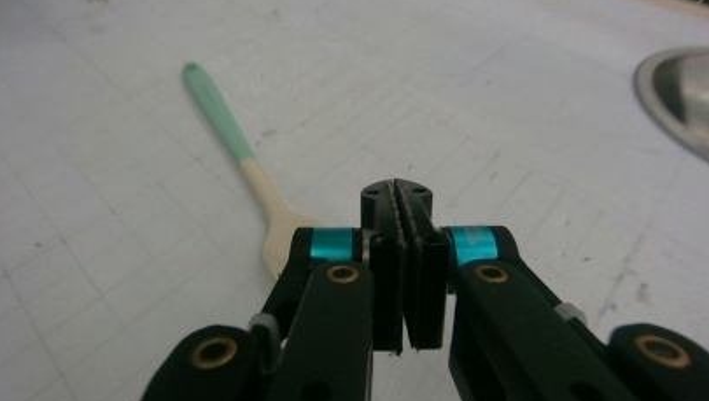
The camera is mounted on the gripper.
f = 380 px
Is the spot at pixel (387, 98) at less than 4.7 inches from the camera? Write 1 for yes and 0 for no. 0
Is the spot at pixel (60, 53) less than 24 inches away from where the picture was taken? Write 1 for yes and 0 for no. 1
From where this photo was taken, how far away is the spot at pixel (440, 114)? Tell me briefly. The spot at pixel (440, 114) sits 9.3 inches from the camera.
